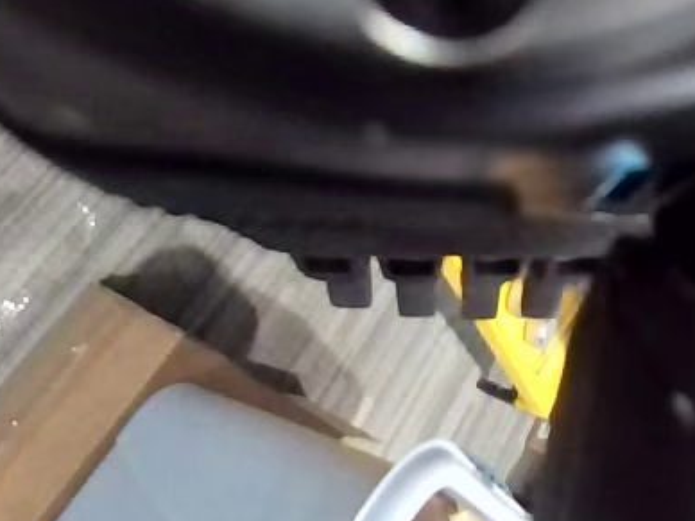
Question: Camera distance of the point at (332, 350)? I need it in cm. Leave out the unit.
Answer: 96.8

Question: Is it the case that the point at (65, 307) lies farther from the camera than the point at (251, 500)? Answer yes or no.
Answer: yes

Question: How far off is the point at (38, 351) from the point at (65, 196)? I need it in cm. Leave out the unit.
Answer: 18.9

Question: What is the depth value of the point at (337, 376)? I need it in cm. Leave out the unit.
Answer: 98.7

